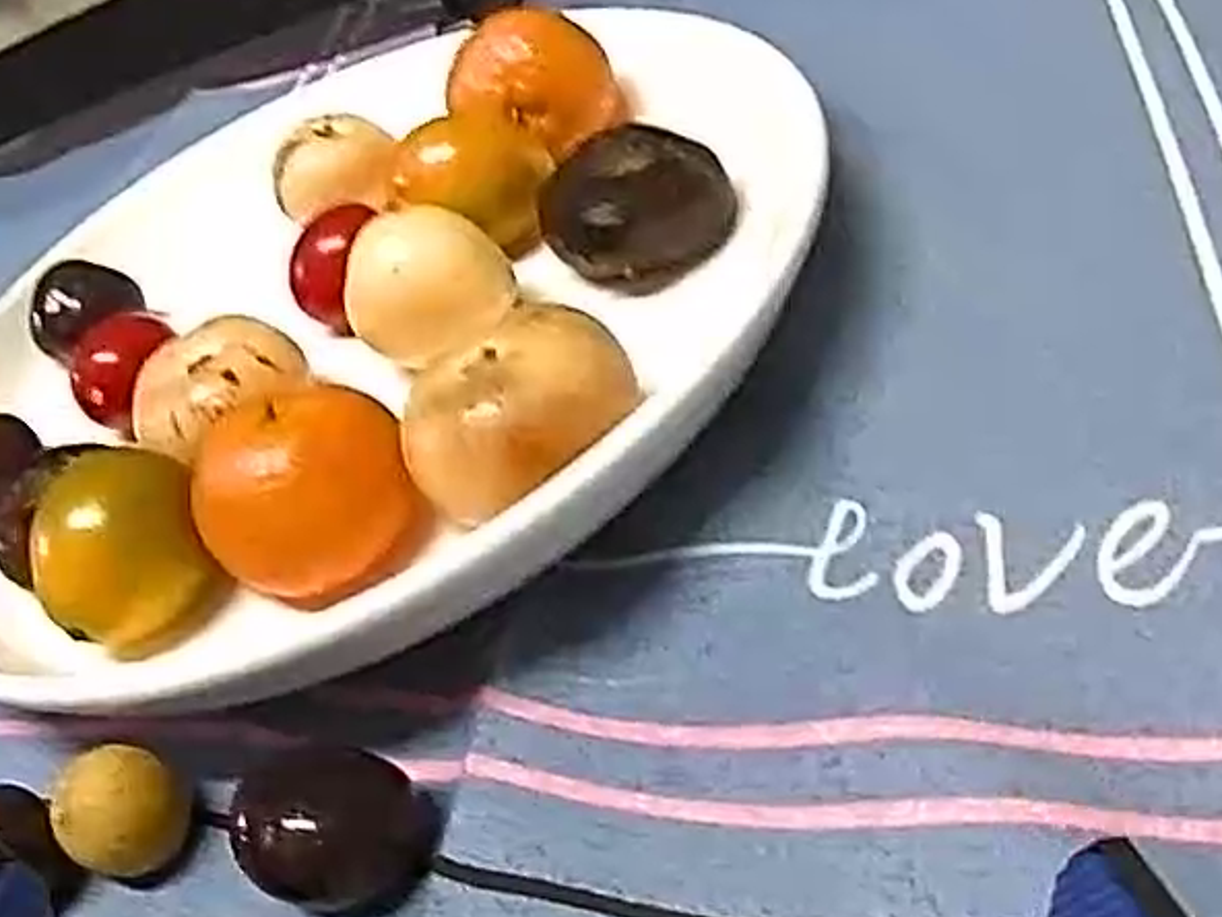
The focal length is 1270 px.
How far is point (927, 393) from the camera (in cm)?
23.3
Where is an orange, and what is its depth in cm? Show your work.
Pixel: (306, 502)
Opposite edges: (197, 529), (404, 463)
Span in the image = √((404 − 197)² + (529 − 463)²) = 217 px
Actual span ≈ 4.3 cm
Depth = focal length × actual span ÷ span in the image = 1270 × 4.3 ÷ 217 = 25.2 cm
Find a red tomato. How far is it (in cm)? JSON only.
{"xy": [318, 269], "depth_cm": 30.8}
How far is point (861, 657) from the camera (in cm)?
19.7
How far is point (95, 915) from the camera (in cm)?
22.2
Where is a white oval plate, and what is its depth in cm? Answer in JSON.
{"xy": [203, 232], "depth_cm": 38.0}
